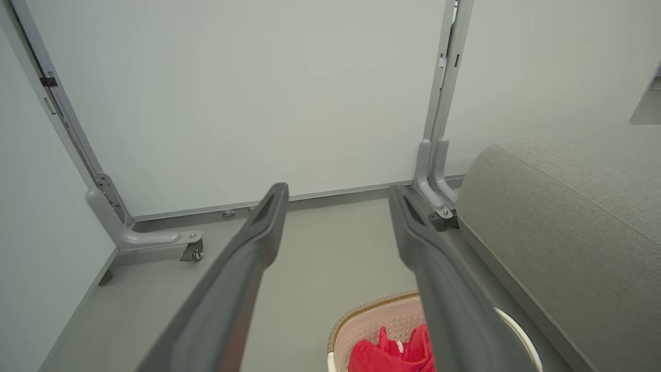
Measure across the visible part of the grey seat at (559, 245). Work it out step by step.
Real size ≈ 44.2 cm
Opposite edges: (559, 135), (559, 351)
Apparent size = 351 − 135 = 216 px
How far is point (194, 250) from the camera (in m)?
0.693
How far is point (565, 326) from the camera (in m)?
0.418
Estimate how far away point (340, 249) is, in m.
0.754
